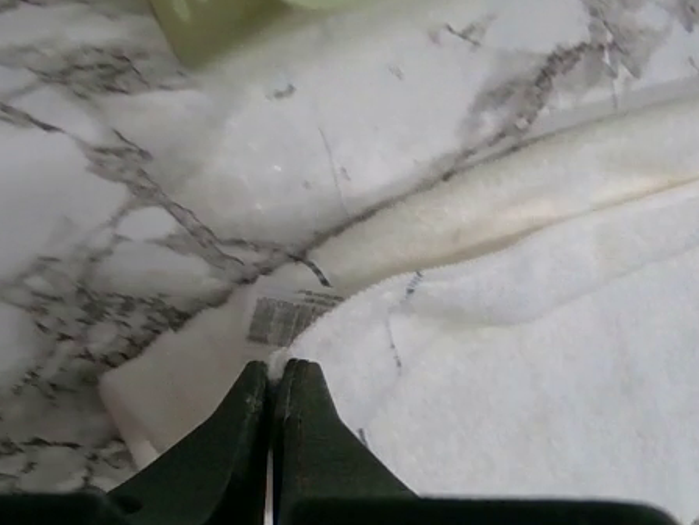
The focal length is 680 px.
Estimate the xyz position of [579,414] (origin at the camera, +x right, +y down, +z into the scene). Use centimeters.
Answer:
(9.8, 6.5, 29.2)

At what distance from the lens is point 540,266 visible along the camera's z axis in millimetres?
268

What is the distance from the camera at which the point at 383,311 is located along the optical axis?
0.228m

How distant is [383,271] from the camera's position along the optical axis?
237mm

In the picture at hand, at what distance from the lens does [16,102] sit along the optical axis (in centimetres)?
18.1

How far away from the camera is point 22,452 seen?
180 mm

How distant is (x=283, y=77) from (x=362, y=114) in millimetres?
32

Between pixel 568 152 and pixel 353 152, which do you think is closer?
pixel 353 152

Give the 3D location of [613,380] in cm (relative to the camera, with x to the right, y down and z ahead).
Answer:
(11.6, 5.2, 30.3)

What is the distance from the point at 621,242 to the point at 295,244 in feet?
0.498

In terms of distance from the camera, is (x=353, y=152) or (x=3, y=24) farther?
(x=353, y=152)

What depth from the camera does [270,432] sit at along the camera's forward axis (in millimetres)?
108

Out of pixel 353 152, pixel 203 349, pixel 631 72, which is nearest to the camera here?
pixel 203 349

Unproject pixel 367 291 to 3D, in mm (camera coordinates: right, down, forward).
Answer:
(6, 10, 226)

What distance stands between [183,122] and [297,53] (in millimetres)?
47

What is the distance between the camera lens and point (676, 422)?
32.5 centimetres

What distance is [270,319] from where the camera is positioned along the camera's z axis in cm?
21.5

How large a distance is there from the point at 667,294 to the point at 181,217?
232 millimetres

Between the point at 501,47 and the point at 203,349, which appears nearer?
the point at 203,349

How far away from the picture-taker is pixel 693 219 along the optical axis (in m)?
0.320

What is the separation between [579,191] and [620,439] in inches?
4.45

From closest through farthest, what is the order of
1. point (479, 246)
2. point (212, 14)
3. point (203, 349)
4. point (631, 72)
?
point (212, 14) < point (203, 349) < point (479, 246) < point (631, 72)

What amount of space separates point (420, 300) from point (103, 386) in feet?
0.358
